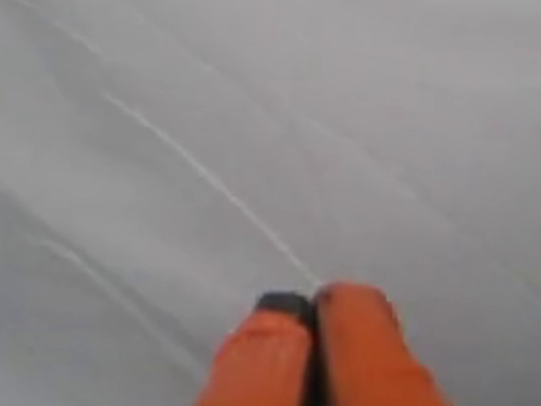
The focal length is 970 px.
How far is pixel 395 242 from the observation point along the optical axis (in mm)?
845

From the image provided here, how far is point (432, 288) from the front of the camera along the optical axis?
84.4 centimetres

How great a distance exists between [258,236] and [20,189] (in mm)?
240

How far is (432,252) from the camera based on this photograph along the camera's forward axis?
2.732ft

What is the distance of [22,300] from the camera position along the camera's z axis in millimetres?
991

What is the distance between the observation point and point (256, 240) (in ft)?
2.906

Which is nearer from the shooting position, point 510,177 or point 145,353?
point 510,177

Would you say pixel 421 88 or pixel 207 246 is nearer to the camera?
pixel 421 88

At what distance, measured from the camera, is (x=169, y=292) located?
0.937 metres

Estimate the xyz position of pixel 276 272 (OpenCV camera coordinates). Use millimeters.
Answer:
(6, 62, 890)

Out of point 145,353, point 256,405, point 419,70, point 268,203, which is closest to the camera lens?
point 256,405

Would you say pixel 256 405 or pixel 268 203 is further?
pixel 268 203

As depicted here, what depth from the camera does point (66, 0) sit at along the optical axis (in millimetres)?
867

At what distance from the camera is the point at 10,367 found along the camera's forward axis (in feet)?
3.362

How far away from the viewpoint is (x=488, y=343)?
85.5cm

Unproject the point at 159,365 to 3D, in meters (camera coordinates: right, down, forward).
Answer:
(-0.106, 0.155, 0.971)

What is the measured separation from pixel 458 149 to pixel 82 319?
414 millimetres

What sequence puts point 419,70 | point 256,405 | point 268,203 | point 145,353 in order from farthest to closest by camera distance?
point 145,353, point 268,203, point 419,70, point 256,405

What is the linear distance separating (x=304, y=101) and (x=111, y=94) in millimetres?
182

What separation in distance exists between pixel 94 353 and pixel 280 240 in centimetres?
23.9

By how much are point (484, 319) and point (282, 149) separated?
8.94 inches

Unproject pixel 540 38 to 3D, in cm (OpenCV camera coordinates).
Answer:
(20.9, -12.7, 74.1)

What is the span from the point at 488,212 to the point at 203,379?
0.330 metres
